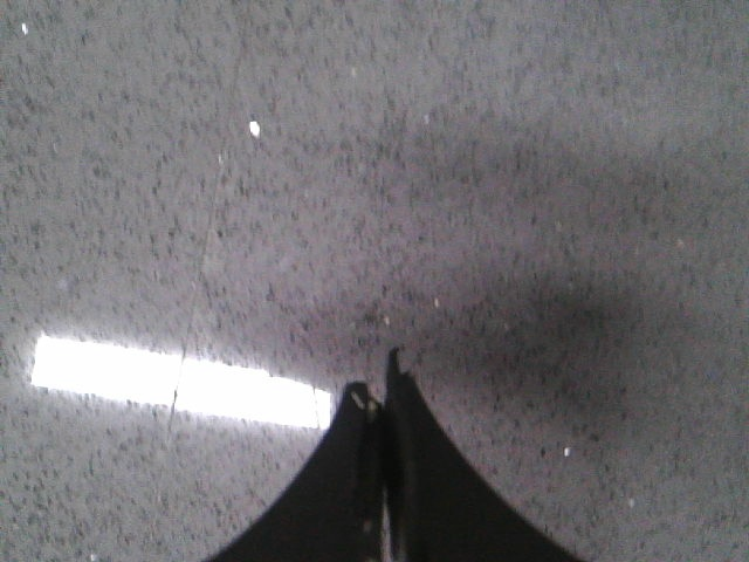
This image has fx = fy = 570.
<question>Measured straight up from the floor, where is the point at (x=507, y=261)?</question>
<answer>Roughly 0 millimeters</answer>
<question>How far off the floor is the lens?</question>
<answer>Roughly 279 millimeters</answer>
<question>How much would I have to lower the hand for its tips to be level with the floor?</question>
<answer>Roughly 160 millimeters</answer>
